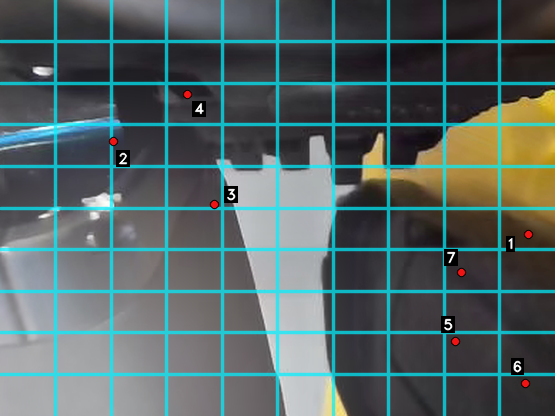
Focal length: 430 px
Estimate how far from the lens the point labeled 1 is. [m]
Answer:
0.111 meters
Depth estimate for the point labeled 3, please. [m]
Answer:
0.074 meters
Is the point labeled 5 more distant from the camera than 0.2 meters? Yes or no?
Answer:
no
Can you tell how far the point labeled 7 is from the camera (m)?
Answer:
0.113 meters
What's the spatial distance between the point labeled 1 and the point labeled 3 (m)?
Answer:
0.084 meters
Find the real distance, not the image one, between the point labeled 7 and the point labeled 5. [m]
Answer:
0.019 meters
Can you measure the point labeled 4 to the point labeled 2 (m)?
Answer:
0.016 meters
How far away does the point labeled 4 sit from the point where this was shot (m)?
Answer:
0.072 meters
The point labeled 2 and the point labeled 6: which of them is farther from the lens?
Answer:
the point labeled 6
